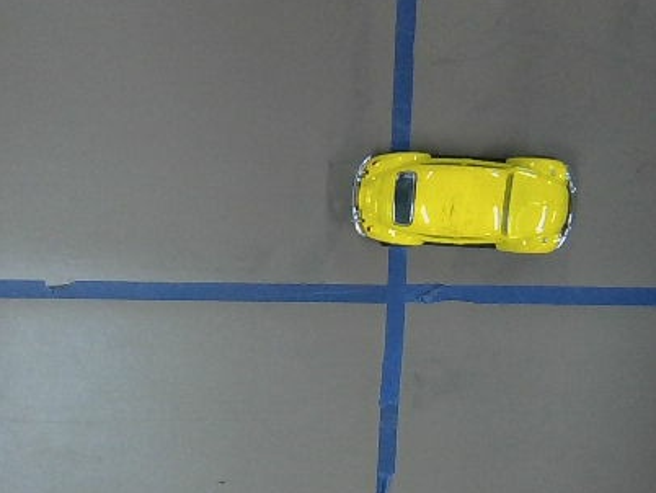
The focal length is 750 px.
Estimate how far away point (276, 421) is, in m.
0.428
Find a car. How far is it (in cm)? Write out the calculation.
Position in the image: (412, 196)
Edges: (352, 197), (571, 206)
Size in pixels = √((571 - 352)² + (206 - 197)²) = 219 px
Physical size ≈ 10.9 cm
Depth = focal length × physical size / size in pixels = 750 × 10.9 / 219 = 37.3 cm
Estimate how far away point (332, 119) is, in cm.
39.7
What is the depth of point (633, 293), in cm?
41.1
